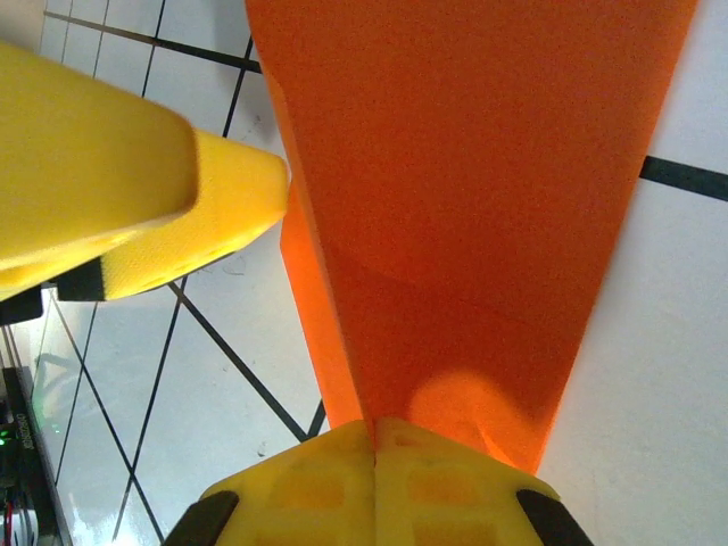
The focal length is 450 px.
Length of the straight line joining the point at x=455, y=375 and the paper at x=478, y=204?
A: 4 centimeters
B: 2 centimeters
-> A: 4 centimeters
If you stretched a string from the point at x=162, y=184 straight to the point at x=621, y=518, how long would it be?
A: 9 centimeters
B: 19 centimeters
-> A: 9 centimeters
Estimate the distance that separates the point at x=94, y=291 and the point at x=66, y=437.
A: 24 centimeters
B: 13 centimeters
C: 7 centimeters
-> A: 24 centimeters
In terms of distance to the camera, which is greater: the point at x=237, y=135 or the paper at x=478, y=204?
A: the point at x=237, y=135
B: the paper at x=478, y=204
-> A: the point at x=237, y=135
